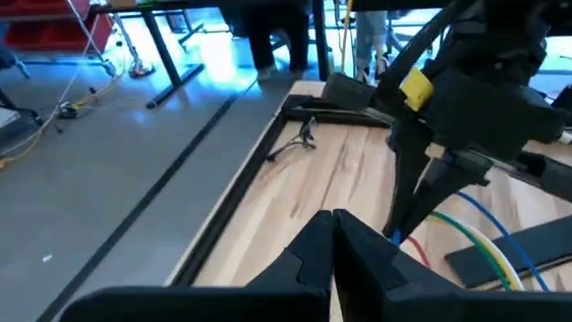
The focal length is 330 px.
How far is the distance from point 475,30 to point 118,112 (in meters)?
3.120

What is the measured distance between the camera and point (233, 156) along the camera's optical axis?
2.156 metres

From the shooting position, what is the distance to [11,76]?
3853mm

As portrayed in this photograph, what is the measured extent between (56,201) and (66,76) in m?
2.098

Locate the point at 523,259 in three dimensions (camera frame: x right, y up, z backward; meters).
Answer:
(0.313, -0.129, -0.412)

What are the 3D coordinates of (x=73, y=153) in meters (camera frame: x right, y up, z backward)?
(-1.578, 0.055, -2.518)

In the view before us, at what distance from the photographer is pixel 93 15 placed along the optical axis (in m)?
3.261

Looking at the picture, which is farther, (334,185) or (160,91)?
(160,91)

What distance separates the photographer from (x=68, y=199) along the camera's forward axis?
82.90 inches

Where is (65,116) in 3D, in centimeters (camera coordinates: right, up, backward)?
(-194.6, 39.0, -299.9)

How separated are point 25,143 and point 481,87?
3.405m

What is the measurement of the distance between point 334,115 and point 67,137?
271.8 centimetres

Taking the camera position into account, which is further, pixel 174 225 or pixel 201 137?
pixel 201 137

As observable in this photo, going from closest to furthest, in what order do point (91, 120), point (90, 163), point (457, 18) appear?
point (457, 18), point (90, 163), point (91, 120)

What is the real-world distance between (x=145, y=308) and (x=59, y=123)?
3.496m

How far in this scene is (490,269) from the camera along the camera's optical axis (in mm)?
415

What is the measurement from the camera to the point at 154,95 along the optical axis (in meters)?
3.041

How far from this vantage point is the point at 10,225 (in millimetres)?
2014

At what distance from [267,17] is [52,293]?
2.210 meters

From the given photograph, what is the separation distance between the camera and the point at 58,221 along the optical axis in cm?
196.6

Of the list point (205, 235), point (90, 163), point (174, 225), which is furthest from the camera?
point (90, 163)

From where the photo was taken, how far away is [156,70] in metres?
3.470

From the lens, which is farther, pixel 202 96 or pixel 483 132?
pixel 202 96
